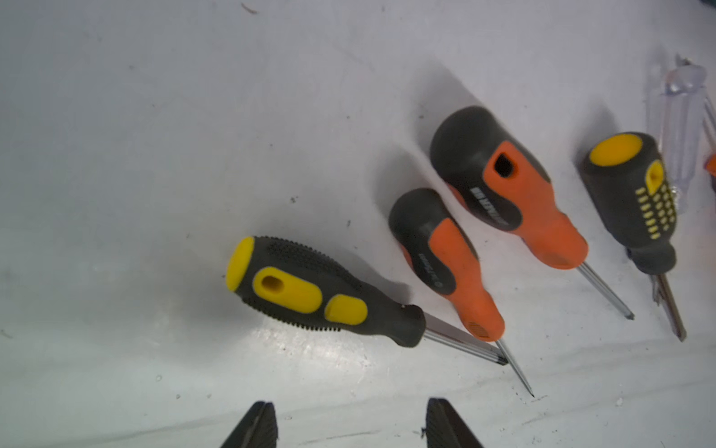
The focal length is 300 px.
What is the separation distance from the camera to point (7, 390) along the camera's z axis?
0.091m

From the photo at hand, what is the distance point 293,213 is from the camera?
115 mm

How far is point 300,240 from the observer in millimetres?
118

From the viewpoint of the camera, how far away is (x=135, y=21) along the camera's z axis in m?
0.087

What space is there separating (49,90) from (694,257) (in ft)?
1.197

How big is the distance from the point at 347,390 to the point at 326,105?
119mm

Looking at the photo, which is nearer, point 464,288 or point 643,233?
point 464,288

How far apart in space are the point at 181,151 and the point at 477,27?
120mm

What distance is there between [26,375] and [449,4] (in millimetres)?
192

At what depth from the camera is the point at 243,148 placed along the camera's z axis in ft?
0.340

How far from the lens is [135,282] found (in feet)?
0.326

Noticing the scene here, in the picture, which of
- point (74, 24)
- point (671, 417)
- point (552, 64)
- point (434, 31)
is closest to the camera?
point (74, 24)

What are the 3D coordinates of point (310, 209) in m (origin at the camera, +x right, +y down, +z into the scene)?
(-0.018, -0.005, 0.117)

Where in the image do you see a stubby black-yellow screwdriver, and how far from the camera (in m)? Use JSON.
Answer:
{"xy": [630, 191], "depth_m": 0.150}

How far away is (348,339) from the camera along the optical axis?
13.7 centimetres

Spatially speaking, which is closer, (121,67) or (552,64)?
(121,67)

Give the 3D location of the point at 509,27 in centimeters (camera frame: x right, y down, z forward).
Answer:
(6.2, -7.5, 13.3)

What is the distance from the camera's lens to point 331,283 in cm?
10.2
